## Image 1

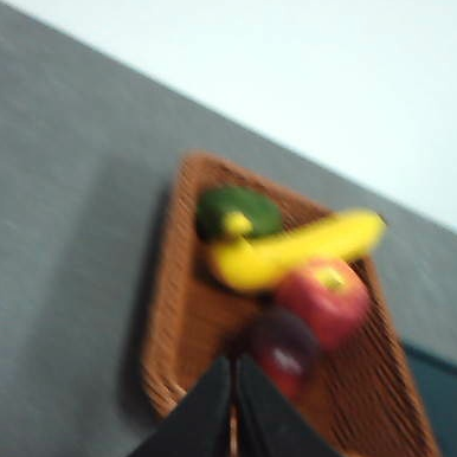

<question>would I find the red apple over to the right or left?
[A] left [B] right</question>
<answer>B</answer>
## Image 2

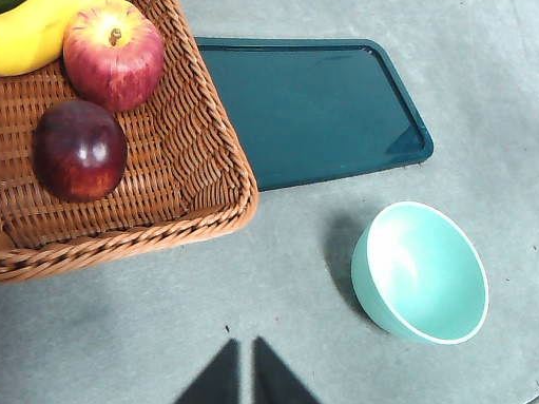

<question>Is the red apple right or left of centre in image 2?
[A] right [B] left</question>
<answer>B</answer>
